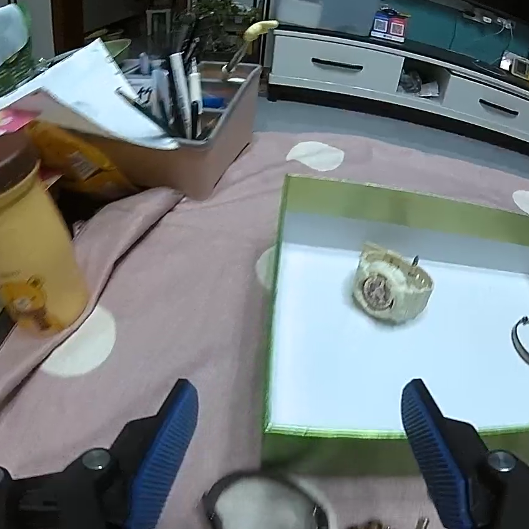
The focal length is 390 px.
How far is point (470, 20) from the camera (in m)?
1.516
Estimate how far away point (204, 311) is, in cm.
28.2
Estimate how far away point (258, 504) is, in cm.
19.2
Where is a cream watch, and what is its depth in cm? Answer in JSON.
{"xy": [393, 288], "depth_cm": 26.9}
